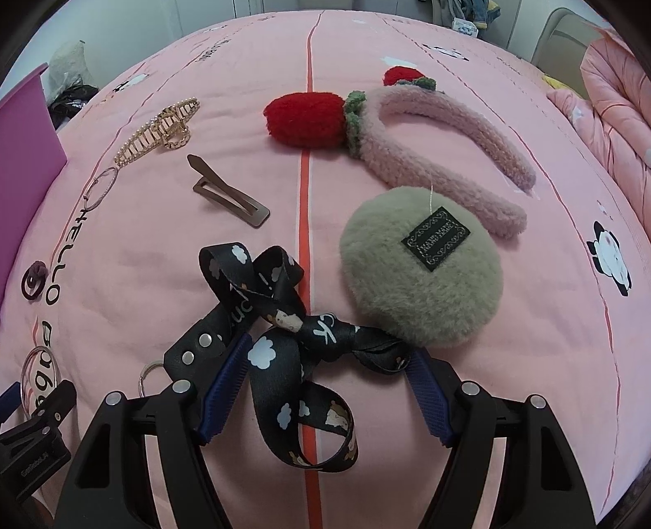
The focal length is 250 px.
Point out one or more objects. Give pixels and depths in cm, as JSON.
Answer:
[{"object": "bunched black cloud-print lanyard", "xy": [279, 321], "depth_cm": 9.1}]

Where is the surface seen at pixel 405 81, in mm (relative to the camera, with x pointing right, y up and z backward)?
(73, 170, -180)

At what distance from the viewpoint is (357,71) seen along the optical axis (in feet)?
0.87

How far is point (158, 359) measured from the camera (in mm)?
103

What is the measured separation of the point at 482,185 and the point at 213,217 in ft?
0.63

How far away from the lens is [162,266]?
128 mm

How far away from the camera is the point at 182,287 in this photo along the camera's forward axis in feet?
0.40

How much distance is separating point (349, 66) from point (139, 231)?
0.33 metres

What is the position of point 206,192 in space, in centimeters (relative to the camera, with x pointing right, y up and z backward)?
(-8.1, 5.0, -15.5)

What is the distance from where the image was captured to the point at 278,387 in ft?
0.25

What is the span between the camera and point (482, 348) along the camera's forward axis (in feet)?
0.35

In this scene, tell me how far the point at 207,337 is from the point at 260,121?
0.612 feet

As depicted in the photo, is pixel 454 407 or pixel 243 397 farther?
pixel 243 397

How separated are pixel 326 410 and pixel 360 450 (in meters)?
0.03

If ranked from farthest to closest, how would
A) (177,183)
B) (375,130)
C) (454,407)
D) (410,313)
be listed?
1. (177,183)
2. (375,130)
3. (410,313)
4. (454,407)

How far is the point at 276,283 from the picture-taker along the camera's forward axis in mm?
103

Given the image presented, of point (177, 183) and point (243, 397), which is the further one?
point (177, 183)

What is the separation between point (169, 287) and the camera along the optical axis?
0.12 m
